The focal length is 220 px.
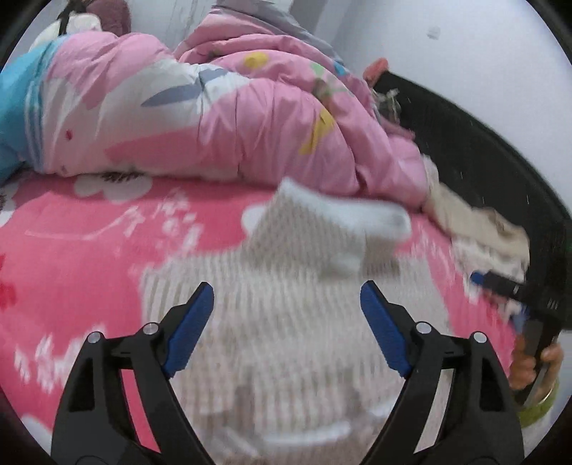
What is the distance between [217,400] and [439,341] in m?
0.180

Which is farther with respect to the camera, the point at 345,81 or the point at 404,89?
the point at 404,89

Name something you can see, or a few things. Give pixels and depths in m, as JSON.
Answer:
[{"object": "striped sweater", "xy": [286, 322], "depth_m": 0.216}, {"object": "heaped pink quilt", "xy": [222, 118], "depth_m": 0.302}]

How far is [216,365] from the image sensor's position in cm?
16.4

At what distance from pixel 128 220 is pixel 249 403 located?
0.303 meters

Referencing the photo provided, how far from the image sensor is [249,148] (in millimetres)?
357

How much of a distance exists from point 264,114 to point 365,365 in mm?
388

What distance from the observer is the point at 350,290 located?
0.855ft

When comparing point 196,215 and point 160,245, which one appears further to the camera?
point 196,215

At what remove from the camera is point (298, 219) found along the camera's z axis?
267 millimetres

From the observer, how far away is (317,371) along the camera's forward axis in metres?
0.178

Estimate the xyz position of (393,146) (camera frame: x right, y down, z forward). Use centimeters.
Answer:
(33.3, -25.9, 60.5)

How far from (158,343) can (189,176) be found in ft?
1.181

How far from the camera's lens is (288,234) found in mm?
271

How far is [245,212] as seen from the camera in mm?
366

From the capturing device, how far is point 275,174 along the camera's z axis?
0.410 meters

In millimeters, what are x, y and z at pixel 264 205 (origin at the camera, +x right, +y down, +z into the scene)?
(-41, -41, 393)

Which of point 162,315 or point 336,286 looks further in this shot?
point 336,286
